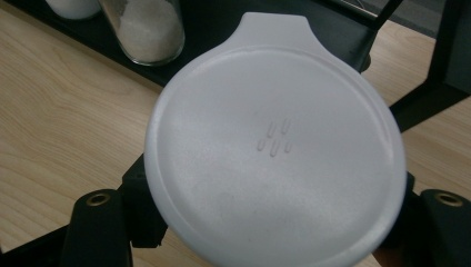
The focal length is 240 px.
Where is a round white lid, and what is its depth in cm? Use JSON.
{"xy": [276, 165], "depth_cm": 6.7}
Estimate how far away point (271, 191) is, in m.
0.065
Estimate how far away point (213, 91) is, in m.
0.076
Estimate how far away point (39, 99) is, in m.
0.220
